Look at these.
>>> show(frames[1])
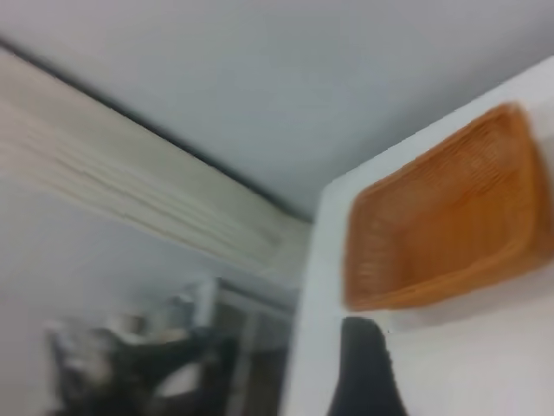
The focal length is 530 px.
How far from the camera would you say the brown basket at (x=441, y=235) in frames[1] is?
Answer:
66.2 centimeters
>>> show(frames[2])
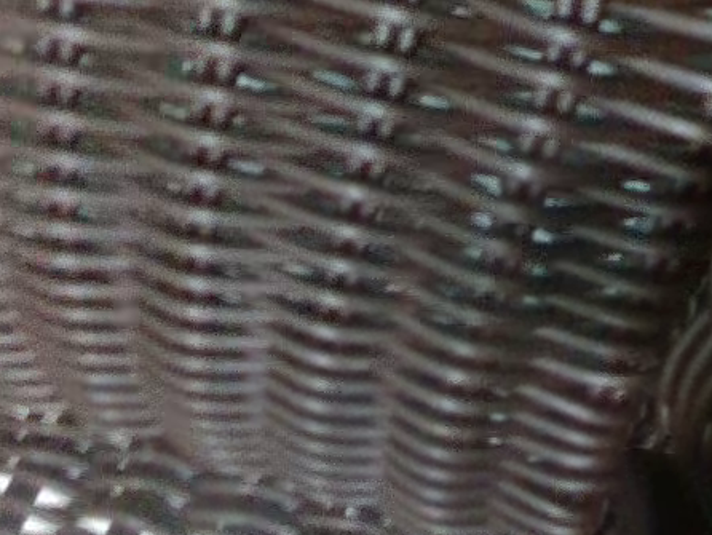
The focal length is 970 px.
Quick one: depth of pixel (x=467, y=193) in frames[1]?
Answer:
64.5 centimeters
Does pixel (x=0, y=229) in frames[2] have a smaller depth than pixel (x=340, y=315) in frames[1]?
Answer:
yes
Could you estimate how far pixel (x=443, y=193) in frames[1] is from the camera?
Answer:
67.0 centimeters
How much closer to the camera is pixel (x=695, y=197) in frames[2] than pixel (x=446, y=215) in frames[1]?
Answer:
52.4 centimeters
